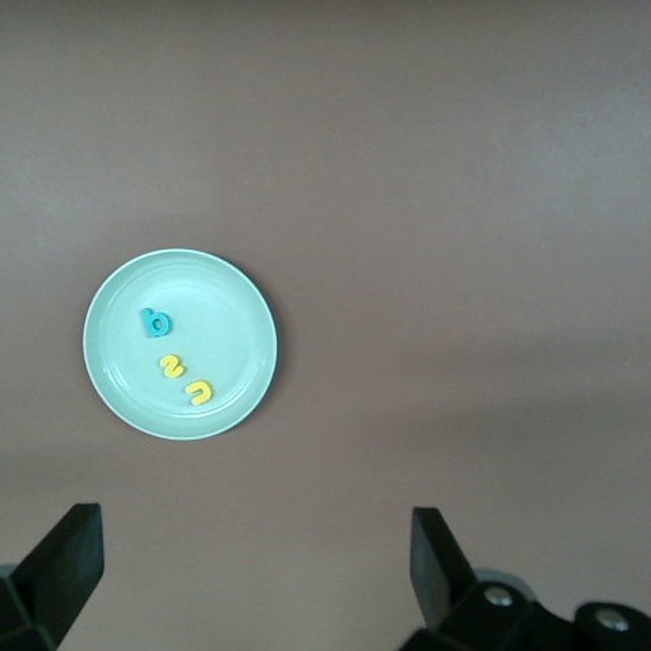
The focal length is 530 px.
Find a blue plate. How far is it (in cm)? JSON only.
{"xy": [209, 319], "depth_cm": 55.1}
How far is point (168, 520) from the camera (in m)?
0.59
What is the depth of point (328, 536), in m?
0.59
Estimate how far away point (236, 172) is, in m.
0.54
